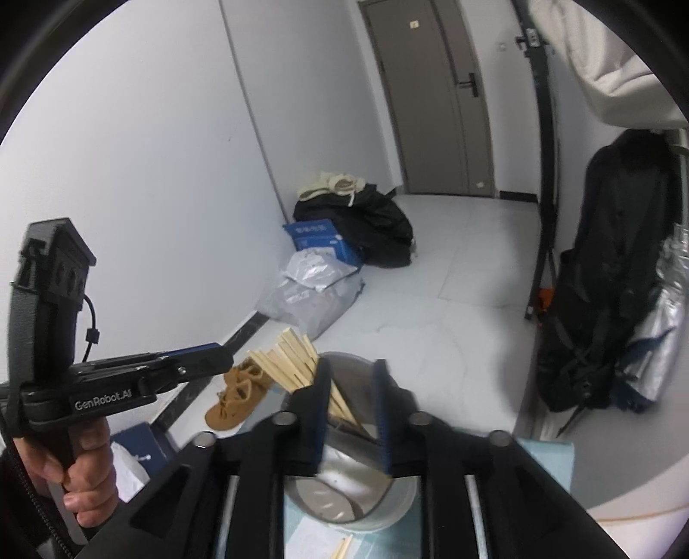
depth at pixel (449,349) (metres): 0.883
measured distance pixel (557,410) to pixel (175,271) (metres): 1.161
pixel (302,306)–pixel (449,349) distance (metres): 0.600
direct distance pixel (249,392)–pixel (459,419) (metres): 0.666
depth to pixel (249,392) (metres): 0.800
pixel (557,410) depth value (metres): 0.306
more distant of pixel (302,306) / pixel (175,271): pixel (302,306)
